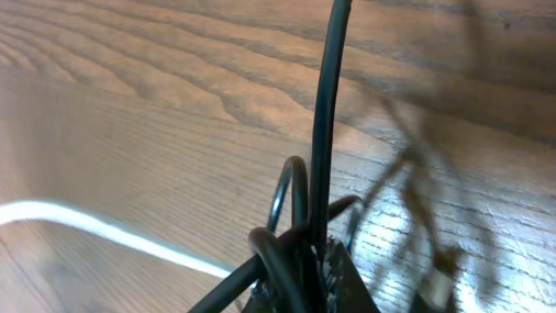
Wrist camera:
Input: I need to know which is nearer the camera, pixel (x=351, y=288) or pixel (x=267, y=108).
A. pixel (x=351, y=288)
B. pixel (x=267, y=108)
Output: A.
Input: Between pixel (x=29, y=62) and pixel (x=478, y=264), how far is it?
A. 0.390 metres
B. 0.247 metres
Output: A.
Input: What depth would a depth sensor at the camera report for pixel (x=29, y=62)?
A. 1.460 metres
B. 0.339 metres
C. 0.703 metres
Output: B.
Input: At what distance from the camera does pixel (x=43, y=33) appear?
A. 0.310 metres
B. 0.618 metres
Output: A.
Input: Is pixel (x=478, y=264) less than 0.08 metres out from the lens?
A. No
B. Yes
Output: A.
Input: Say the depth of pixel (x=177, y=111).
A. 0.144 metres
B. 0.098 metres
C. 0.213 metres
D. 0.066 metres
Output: C.
